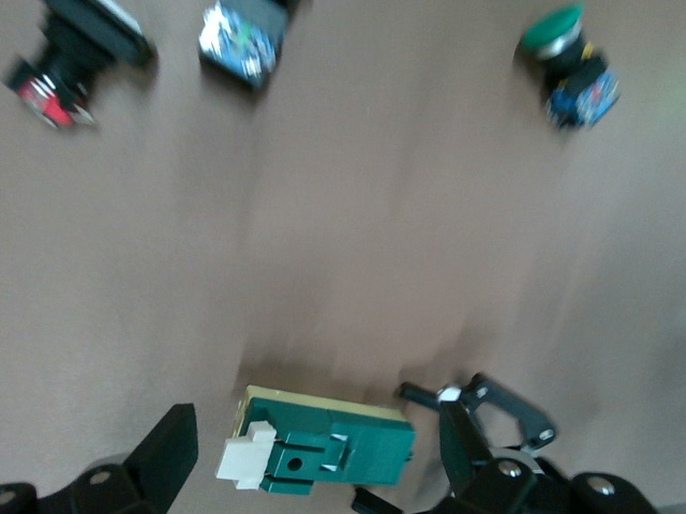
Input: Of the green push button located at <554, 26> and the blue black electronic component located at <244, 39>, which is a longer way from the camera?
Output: the green push button
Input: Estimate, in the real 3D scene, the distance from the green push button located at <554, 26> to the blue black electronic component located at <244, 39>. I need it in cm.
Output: 20.0 cm
